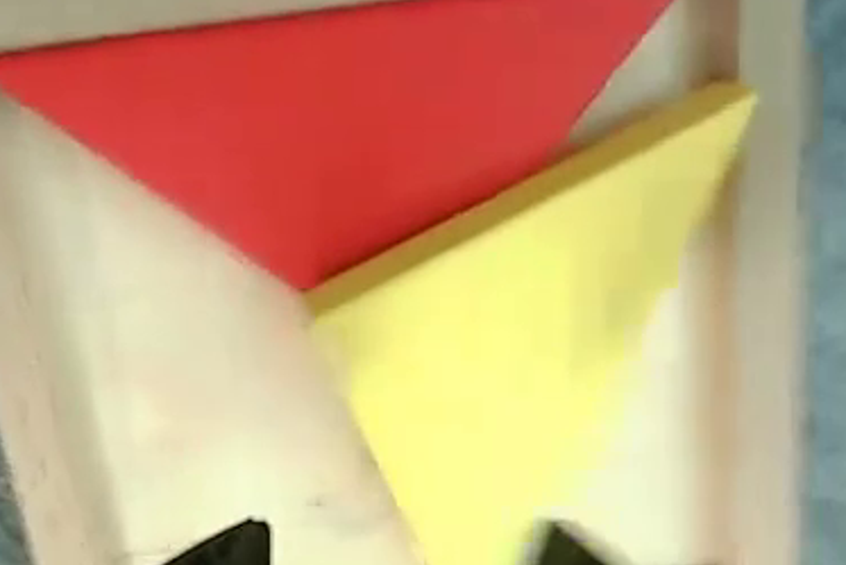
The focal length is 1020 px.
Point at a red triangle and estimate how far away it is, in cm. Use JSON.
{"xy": [318, 135], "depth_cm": 13.7}
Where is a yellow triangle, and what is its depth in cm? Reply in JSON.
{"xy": [484, 339], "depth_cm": 14.6}
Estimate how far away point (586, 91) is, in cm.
13.8
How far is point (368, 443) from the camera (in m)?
0.150
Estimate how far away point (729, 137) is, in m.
0.142
